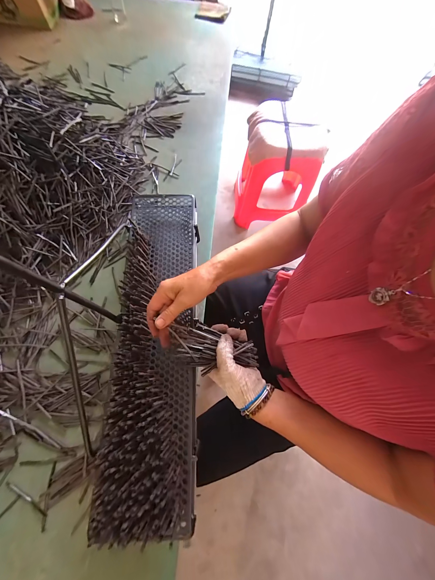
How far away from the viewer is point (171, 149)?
0.671 m

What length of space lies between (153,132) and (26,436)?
0.848 metres

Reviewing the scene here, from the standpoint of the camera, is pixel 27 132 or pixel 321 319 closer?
pixel 321 319

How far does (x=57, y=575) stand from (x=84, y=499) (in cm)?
9.0

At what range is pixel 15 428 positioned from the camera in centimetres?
40.1

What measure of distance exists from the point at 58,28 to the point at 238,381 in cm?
151.2

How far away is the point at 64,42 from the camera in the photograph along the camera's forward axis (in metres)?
0.883

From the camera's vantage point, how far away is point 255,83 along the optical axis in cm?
176.3

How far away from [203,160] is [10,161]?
0.476 metres

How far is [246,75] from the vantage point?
169.6 cm

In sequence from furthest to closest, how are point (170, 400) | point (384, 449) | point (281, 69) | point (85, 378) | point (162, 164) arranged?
point (281, 69), point (162, 164), point (85, 378), point (170, 400), point (384, 449)

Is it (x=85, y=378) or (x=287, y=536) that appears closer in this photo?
(x=85, y=378)

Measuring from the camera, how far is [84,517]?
362 mm

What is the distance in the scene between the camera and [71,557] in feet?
1.117

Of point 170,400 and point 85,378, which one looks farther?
point 85,378

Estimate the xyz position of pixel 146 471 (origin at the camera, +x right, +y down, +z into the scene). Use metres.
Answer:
(-0.098, 0.252, 0.297)

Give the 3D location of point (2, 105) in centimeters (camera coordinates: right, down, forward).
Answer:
(-45.7, -39.1, 45.4)

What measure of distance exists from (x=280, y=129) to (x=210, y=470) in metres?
1.228

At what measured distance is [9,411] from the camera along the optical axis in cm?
40.3

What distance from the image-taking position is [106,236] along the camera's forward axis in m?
0.532

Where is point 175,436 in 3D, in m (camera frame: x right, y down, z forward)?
(-0.066, 0.233, 0.340)

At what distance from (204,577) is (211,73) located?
1.899 meters

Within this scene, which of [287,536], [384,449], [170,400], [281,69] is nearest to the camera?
[384,449]
